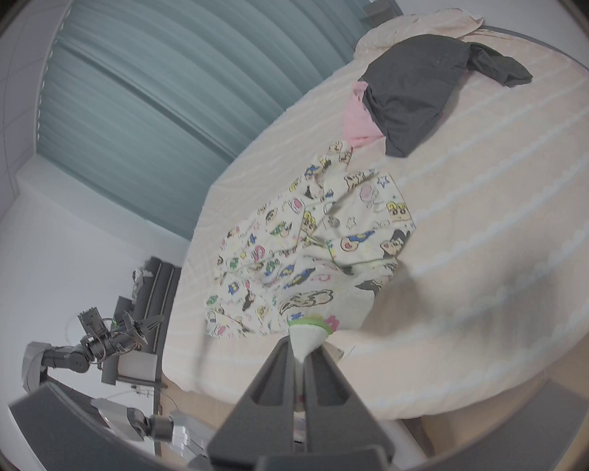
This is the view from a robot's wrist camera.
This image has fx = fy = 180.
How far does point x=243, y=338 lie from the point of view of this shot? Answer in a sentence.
The camera is separated from point x=243, y=338 by 13.8 in.
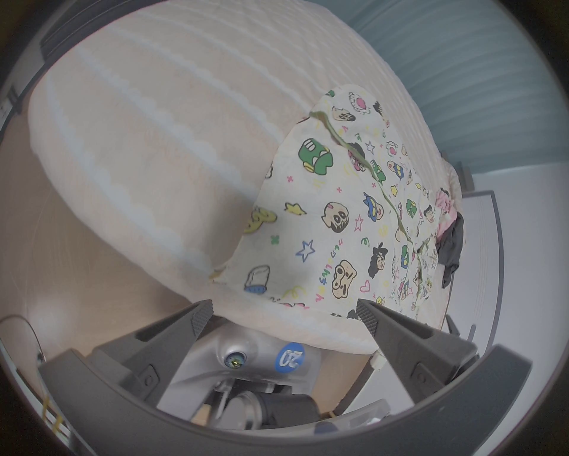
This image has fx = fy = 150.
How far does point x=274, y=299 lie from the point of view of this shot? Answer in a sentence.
The camera is separated from point x=274, y=299 by 5.7 in.
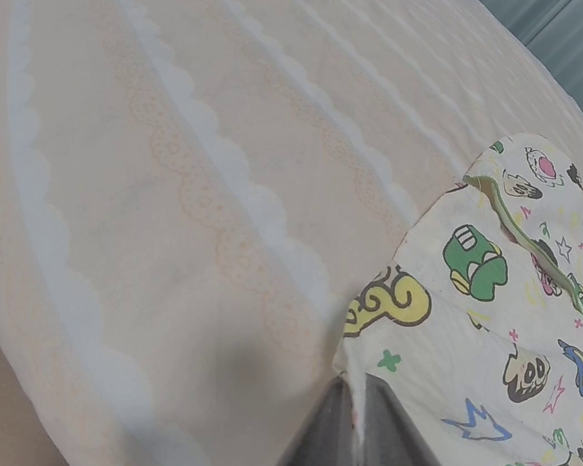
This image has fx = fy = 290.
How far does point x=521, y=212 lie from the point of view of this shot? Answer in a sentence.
The camera is separated from point x=521, y=212 by 6.9 in.
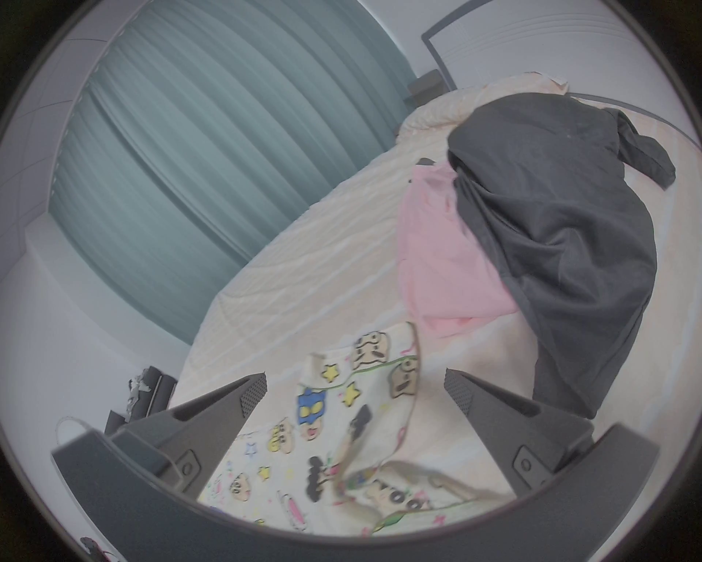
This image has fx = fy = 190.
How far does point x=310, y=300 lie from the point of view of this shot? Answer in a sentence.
The camera is separated from point x=310, y=300 by 13.7 in.
